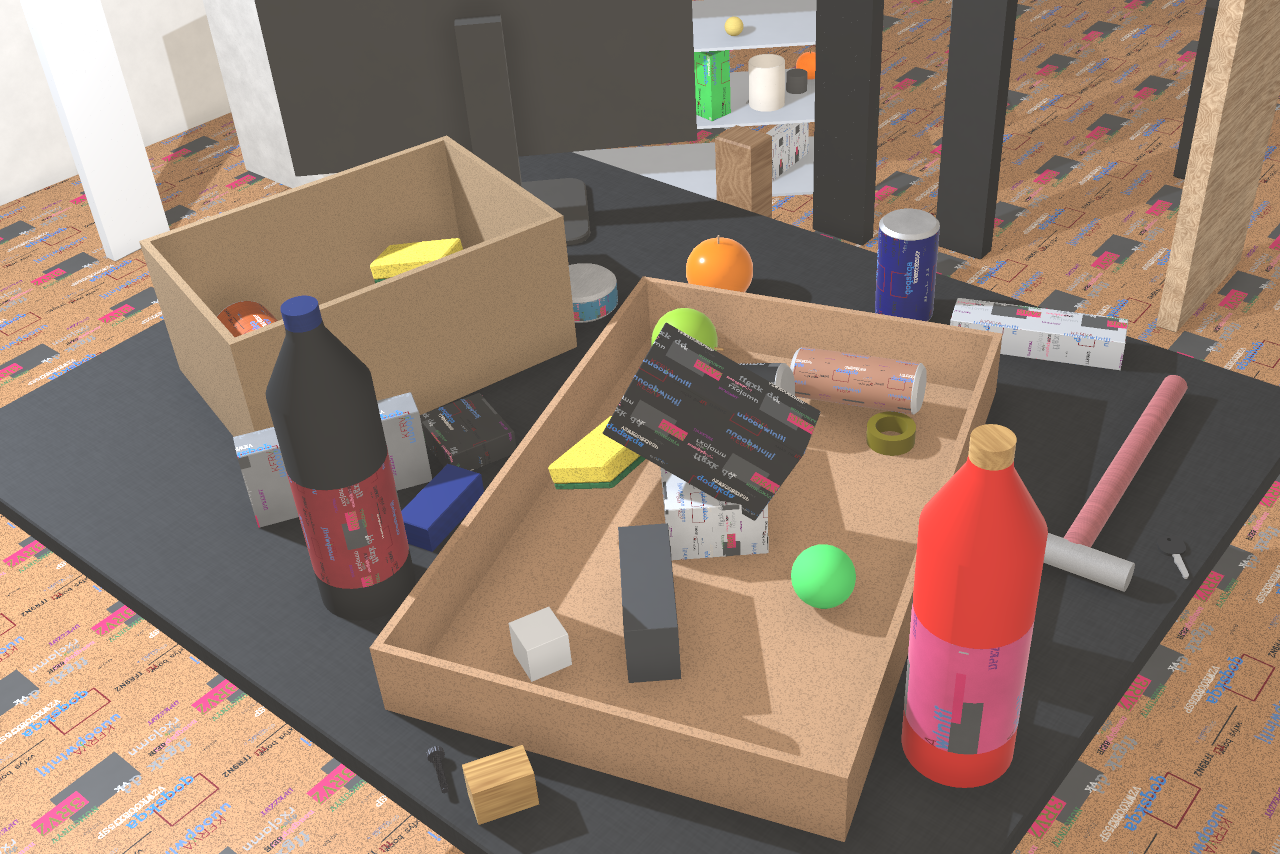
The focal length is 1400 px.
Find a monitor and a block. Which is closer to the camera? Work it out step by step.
Monitor: at (481, 81), depth ≈ 170.0 cm
Block: at (648, 604), depth ≈ 117.2 cm
Depths: 117.2 < 170.0
Answer: block
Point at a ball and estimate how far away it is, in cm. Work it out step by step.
Location: (823, 576)
Edge pixels: (801, 554), (846, 599)
Apparent span = √((846 - 801)² + (599 - 554)²) = 64 px
Actual span ≈ 5.6 cm
Distance = focal length · actual span / apparent span = 1400 · 5.6 / 64 = 122.5 cm
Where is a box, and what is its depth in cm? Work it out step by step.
Location: (712, 422)
Edge pixels: (634, 378), (792, 468)
Apparent span = √((792 - 634)² + (468 - 378)²) = 182 px
Actual span ≈ 15.9 cm
Distance = focal length · actual span / apparent span = 1400 · 15.9 / 182 = 122.3 cm
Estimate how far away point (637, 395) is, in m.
1.229
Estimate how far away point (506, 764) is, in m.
1.083
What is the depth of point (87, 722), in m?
2.156
